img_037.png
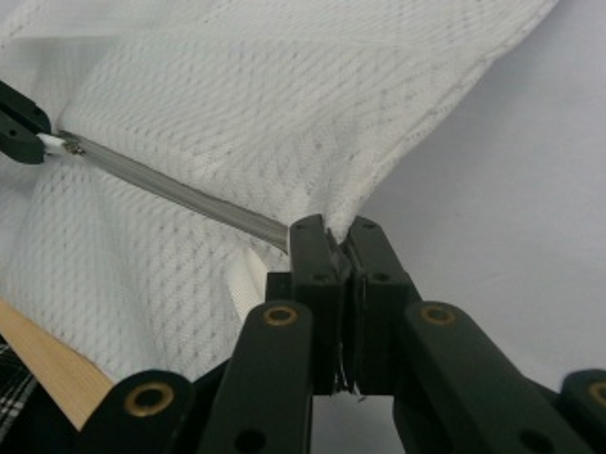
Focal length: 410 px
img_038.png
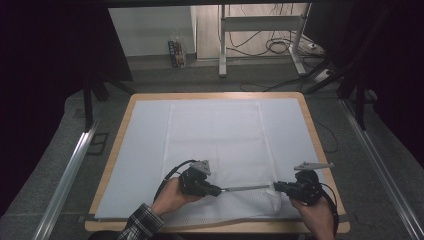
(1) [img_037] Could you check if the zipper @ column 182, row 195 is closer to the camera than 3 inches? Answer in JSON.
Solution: {"result": false}
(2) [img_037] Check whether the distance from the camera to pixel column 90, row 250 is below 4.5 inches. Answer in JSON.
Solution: {"result": false}
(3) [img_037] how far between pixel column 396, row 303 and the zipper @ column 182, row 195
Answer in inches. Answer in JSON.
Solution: {"result_in": 5.0}
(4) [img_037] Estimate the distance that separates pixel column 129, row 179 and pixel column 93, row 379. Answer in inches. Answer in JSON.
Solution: {"result_in": 3.8}
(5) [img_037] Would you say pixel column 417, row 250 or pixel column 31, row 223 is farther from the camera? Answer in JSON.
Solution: {"result": "pixel column 31, row 223"}
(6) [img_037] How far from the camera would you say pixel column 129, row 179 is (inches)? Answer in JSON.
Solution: {"result_in": 8.0}
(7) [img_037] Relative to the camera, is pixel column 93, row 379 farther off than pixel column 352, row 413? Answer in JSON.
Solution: {"result": true}
